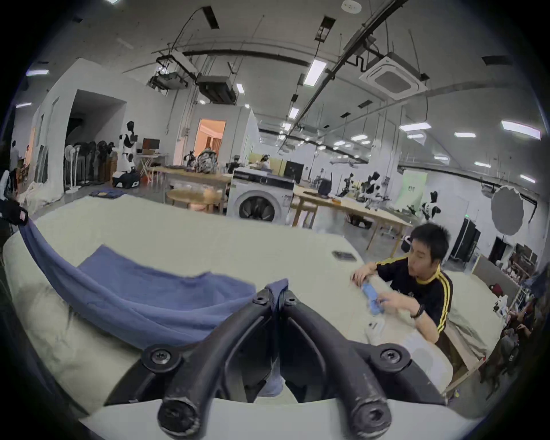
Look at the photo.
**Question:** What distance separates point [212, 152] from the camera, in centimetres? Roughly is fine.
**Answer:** 159 cm.

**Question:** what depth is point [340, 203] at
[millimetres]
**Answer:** 1594 mm.

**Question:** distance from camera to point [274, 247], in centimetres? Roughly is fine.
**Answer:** 79 cm.

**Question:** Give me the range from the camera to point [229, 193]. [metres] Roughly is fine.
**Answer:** 1.49 m.

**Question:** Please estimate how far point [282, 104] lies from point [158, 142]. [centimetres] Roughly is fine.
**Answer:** 649 cm.

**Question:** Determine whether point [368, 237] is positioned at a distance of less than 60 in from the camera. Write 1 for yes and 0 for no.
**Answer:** 0

